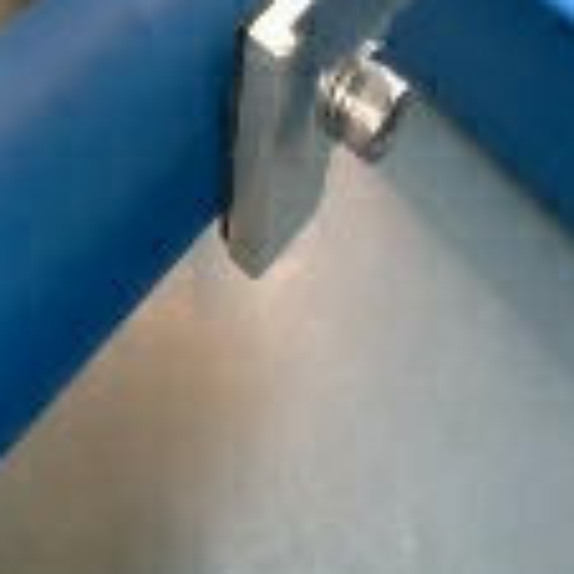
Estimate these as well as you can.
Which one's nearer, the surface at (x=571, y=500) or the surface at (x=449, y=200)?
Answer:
the surface at (x=571, y=500)
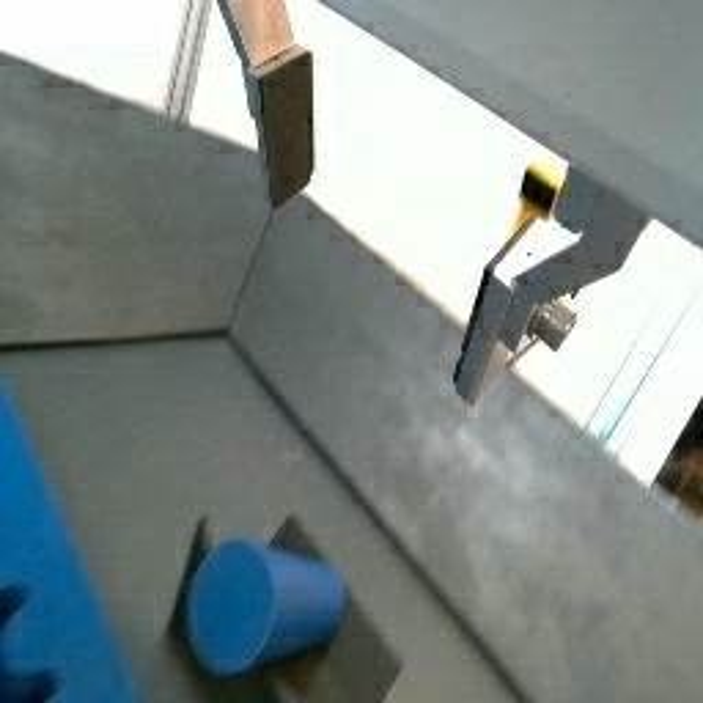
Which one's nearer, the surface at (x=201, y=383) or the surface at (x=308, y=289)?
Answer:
the surface at (x=201, y=383)
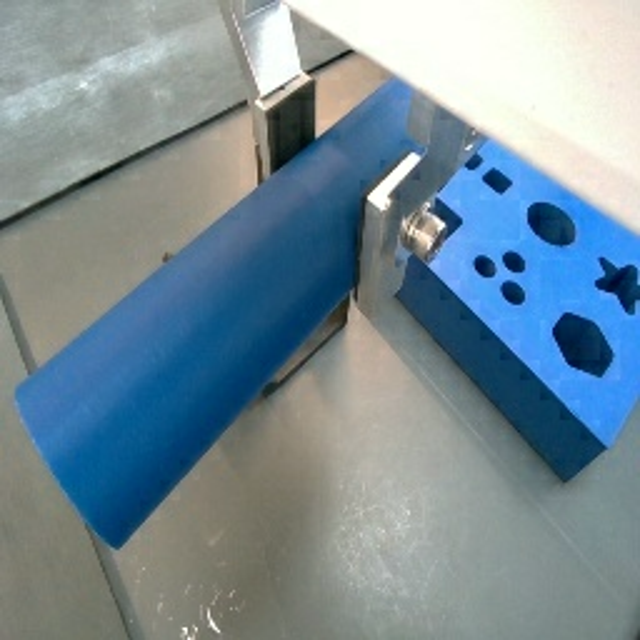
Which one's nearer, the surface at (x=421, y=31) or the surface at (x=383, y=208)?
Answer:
the surface at (x=421, y=31)
